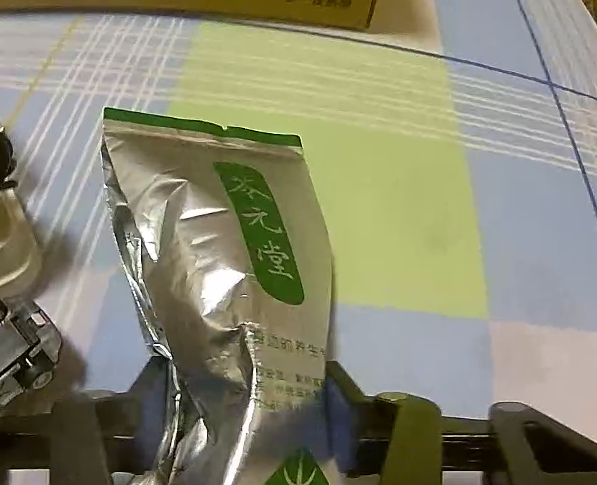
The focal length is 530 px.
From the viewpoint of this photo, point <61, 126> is 22.9 cm away.
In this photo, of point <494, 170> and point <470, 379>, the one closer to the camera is point <470, 379>.
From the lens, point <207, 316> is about 12.1 cm away.
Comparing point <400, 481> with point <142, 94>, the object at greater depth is point <142, 94>.
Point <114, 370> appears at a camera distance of 17.0 cm.
